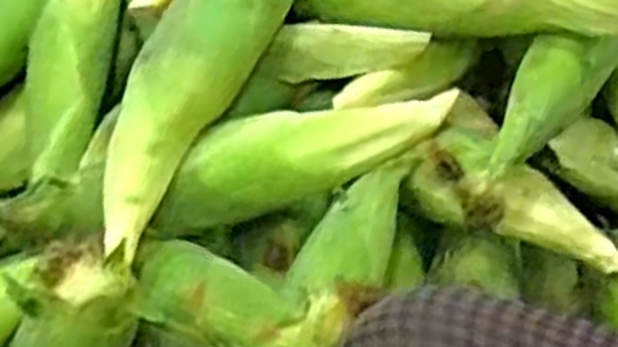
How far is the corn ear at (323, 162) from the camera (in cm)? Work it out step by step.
Edges: (166, 194), (458, 95)
True size ≈ 23.0 cm
Size in the image = √((458 − 166)² + (194 − 95)²) = 308 px
Focal length ≈ 990 px
Distance from the camera = focal length × true size / size in the image = 990 × 23.0 / 308 = 73.9 cm
